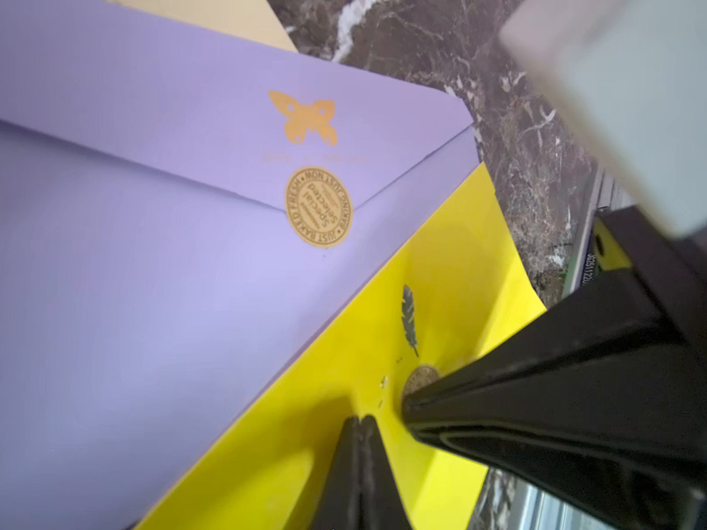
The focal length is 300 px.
**Question:** How far into the scene is the surface at [467, 29], counting from the camera? No need to be exact.
**Answer:** 18 cm.

**Question:** Depth estimate for the surface at [350, 453], please. No need to be exact.
**Answer:** Its depth is about 8 cm.

**Question:** how much behind the surface at [347, 90] is the surface at [556, 153]
No need to be exact.
**Answer:** It's 14 cm deeper.

**Question:** What's the as-the-crow-flies distance from the surface at [467, 29] to the surface at [198, 502]? No need to be exact.
**Answer:** About 24 cm.

